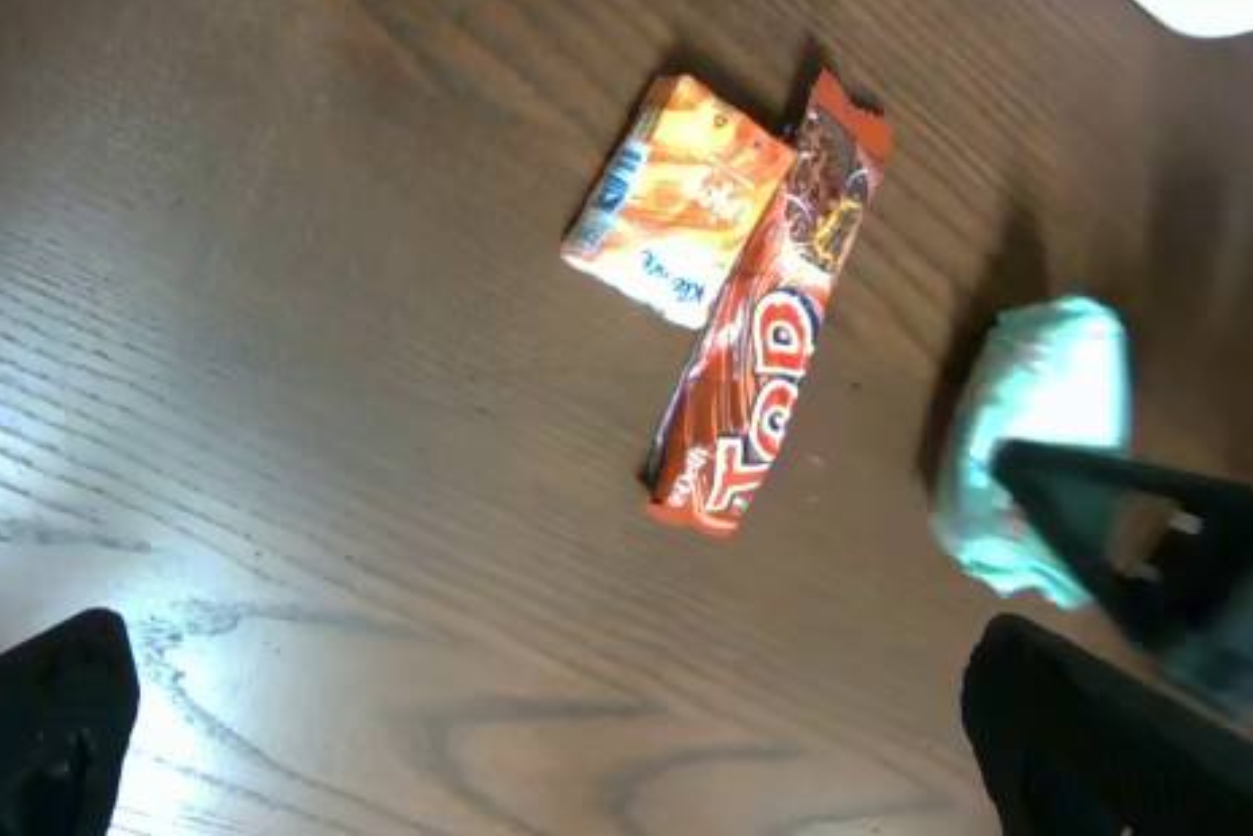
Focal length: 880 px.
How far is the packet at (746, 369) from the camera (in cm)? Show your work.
True span: about 16.8 cm
Edge pixels: (685, 523), (852, 105)
Span in the image = sqrt((852 - 685)^2 + (523 - 105)^2) = 450 px
Distance = focal length * true span / span in the image = 880 * 16.8 / 450 = 32.9 cm
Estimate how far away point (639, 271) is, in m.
0.298
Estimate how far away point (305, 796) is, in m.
0.337
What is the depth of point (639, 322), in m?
0.334
